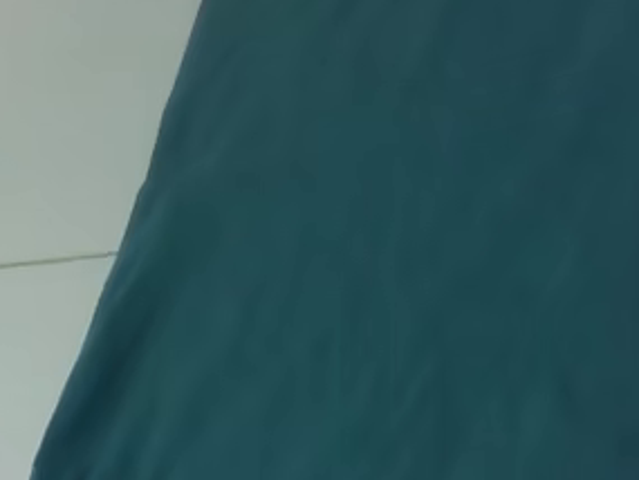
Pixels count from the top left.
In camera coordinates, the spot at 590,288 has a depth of 431 mm.
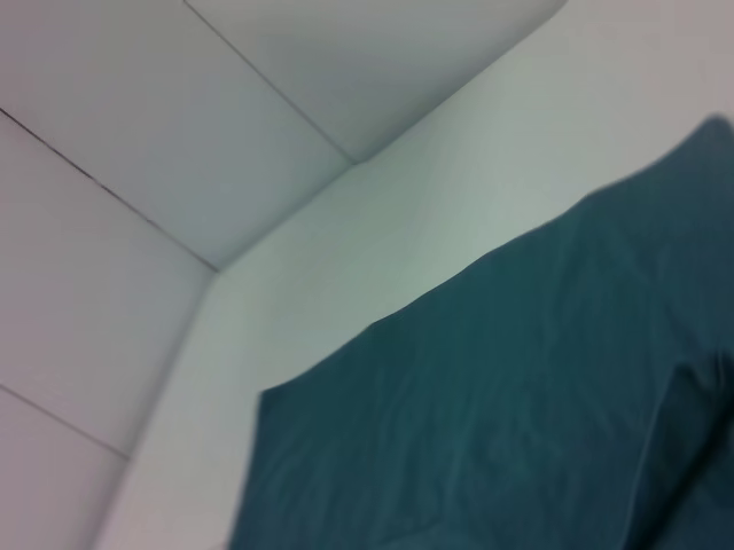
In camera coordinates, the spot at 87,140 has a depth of 1049 mm.
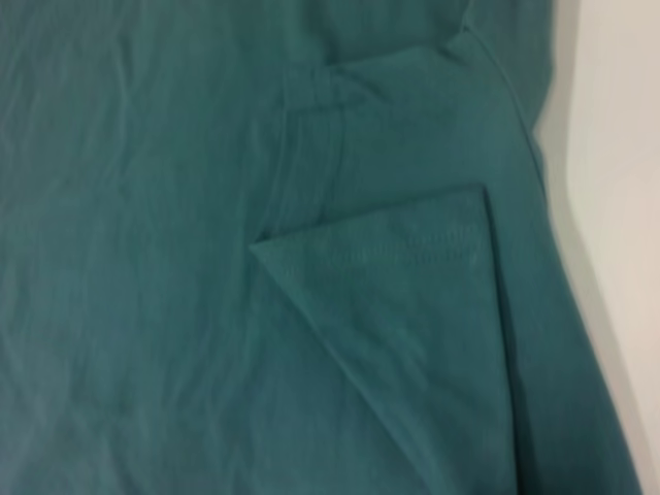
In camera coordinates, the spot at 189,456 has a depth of 266 mm.
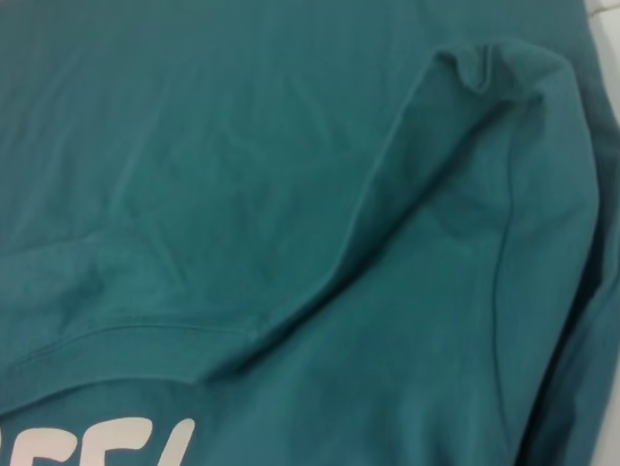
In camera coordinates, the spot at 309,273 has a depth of 286 mm.
